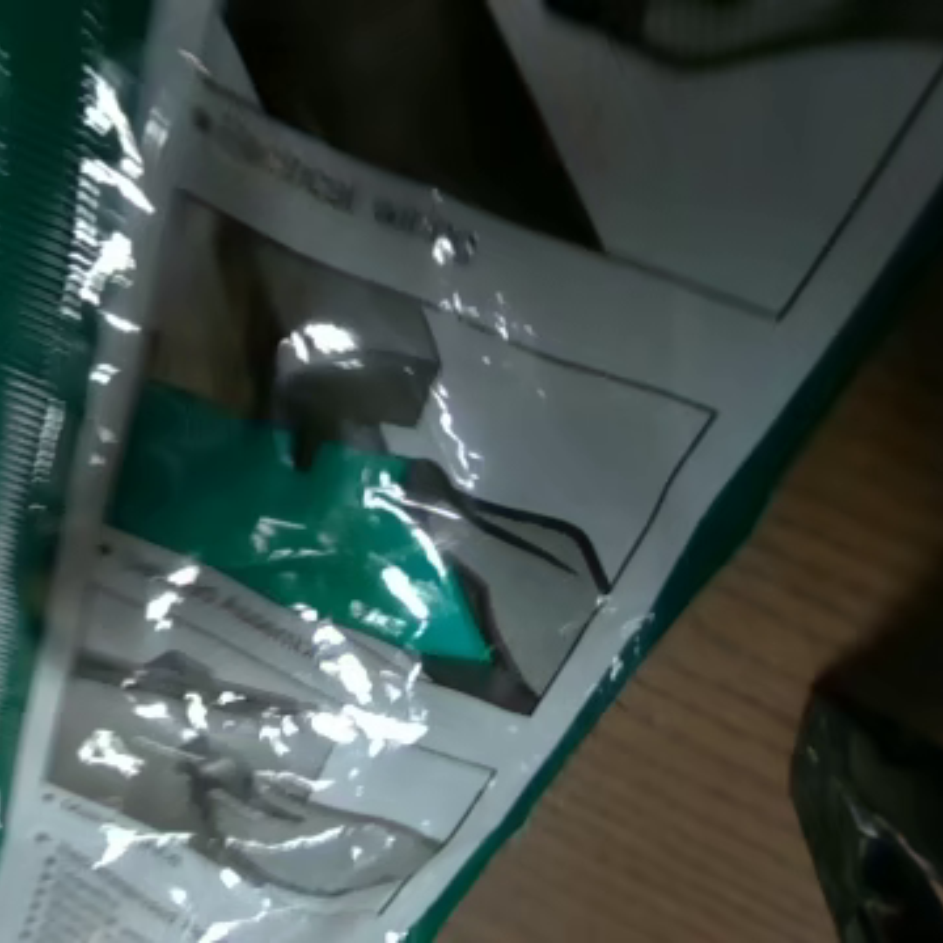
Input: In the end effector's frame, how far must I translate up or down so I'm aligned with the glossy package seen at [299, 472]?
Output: up by 0.033 meters
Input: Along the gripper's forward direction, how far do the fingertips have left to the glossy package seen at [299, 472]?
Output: approximately 0.009 meters
